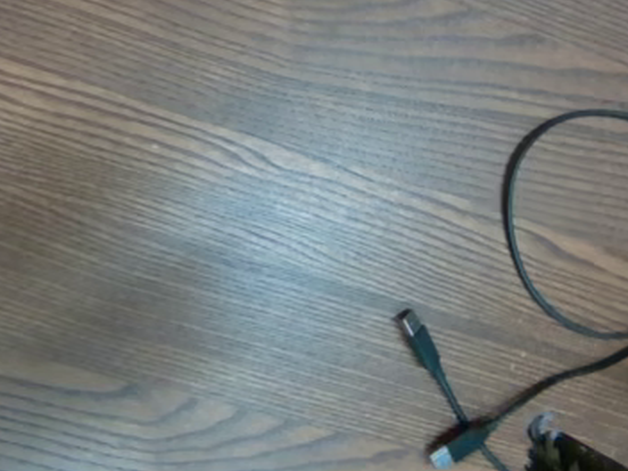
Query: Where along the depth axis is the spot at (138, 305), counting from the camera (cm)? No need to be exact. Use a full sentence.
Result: In camera coordinates, the spot at (138, 305) has a depth of 34 cm.
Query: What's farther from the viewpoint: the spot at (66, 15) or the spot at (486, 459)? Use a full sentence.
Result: When the spot at (66, 15) and the spot at (486, 459) are compared by camera distance, the farther is the spot at (486, 459).
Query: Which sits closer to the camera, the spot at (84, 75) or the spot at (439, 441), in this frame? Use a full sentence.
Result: Comparing the spot at (84, 75) with the spot at (439, 441), the nearer to the camera is the spot at (84, 75).
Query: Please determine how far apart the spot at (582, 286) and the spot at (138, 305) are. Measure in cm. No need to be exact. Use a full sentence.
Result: From the spot at (582, 286) to the spot at (138, 305) it is 29 cm.
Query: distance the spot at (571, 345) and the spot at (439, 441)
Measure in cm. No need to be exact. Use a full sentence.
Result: The direct distance between the spot at (571, 345) and the spot at (439, 441) works out to 11 cm.
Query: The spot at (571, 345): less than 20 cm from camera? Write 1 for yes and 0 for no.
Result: 0
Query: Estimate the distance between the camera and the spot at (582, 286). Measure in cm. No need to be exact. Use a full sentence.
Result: From where the picture was taken, the spot at (582, 286) is about 41 cm away.
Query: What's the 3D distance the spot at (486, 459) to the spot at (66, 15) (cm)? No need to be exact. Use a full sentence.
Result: A string stretched from the spot at (486, 459) to the spot at (66, 15) would measure 38 cm.
